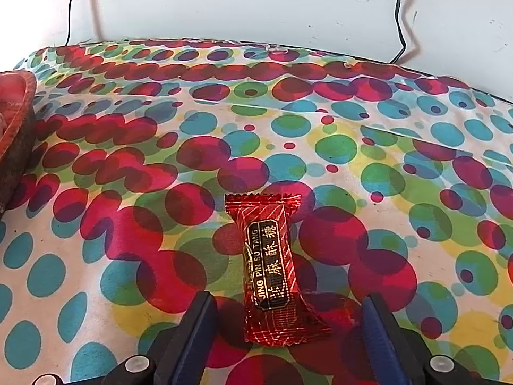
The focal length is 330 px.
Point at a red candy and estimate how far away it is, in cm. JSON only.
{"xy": [274, 273], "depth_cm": 11.7}
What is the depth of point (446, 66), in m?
0.251
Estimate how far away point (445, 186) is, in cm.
17.0
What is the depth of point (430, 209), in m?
0.159
